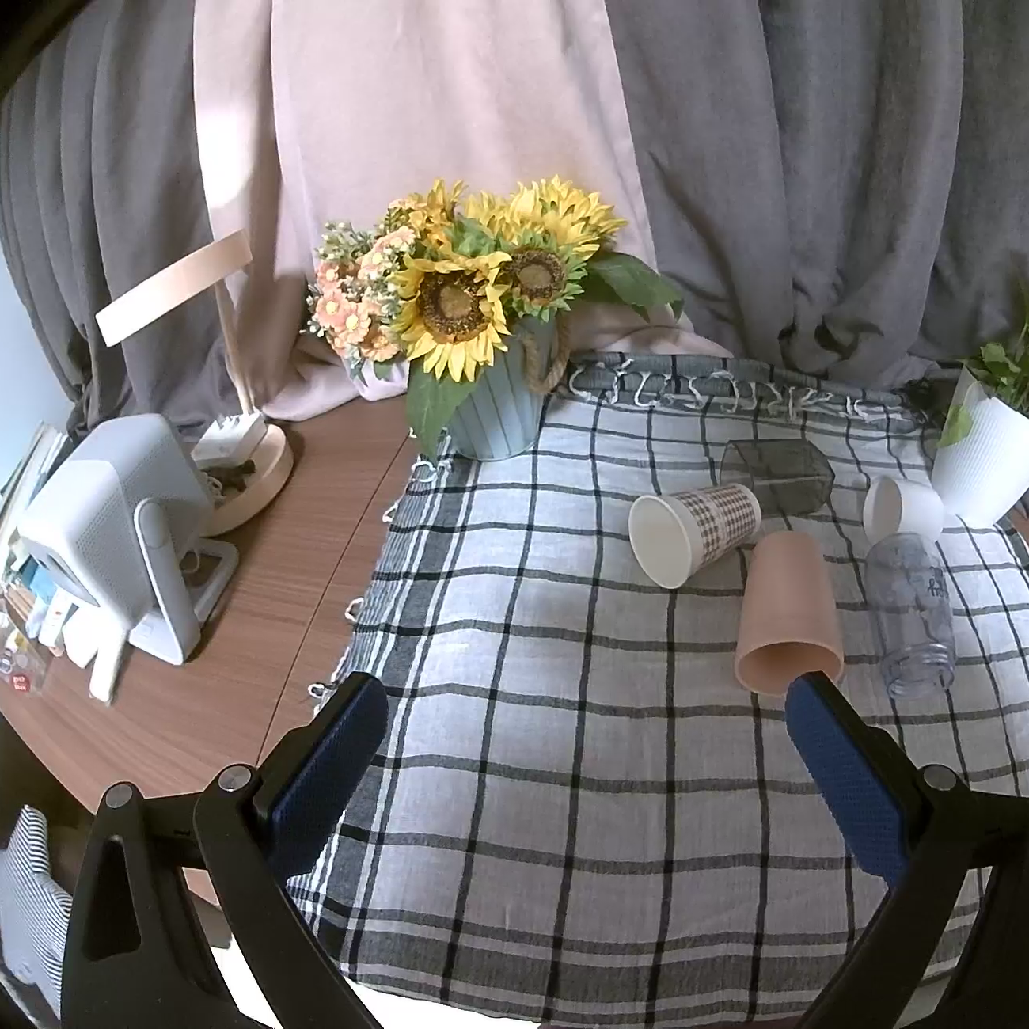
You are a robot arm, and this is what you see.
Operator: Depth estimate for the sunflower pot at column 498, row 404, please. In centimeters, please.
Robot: About 44.0cm
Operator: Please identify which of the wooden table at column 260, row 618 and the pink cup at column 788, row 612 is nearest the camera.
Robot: The pink cup
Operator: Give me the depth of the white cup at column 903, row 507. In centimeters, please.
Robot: About 36.4cm
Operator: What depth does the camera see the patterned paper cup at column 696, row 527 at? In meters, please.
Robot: About 0.346m
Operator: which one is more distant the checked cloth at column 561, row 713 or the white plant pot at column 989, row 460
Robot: The white plant pot
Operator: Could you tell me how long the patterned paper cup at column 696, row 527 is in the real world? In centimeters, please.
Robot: About 10.9cm
